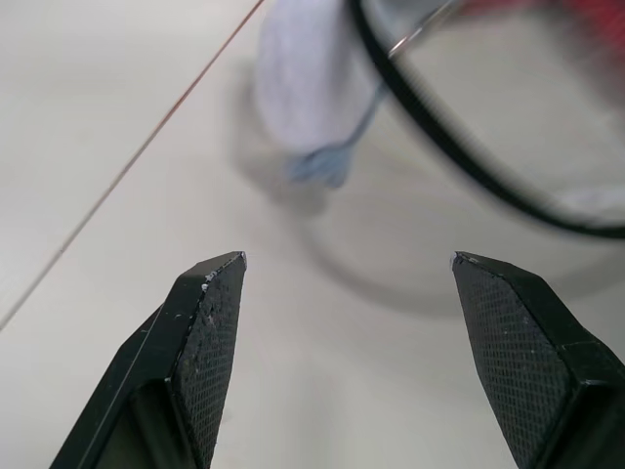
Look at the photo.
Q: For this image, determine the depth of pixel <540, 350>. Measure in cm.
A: 6.4 cm.
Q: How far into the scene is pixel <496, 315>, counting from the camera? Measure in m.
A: 0.078 m.
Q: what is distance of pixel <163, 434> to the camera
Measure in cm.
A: 6.1 cm.
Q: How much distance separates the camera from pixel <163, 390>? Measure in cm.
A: 5.8 cm.
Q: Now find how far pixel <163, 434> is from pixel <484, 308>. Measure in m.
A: 0.067 m.
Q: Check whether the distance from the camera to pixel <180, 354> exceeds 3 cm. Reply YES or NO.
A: YES.
